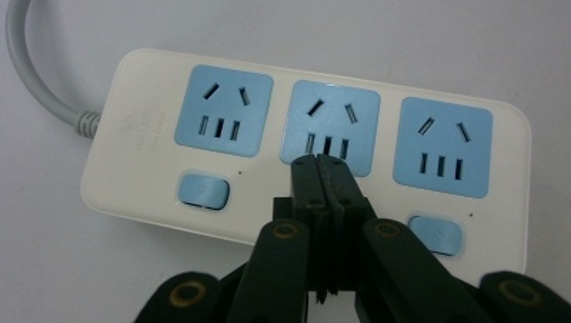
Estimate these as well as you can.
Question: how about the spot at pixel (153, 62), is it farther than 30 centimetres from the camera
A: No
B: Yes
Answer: A

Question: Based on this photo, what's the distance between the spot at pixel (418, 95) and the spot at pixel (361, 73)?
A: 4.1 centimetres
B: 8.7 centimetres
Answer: A

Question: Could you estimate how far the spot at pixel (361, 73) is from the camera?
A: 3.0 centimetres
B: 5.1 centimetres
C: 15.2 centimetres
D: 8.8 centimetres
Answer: C

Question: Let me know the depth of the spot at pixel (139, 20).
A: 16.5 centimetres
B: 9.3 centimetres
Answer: A

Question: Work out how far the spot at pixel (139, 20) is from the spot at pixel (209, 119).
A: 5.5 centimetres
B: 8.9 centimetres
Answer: B

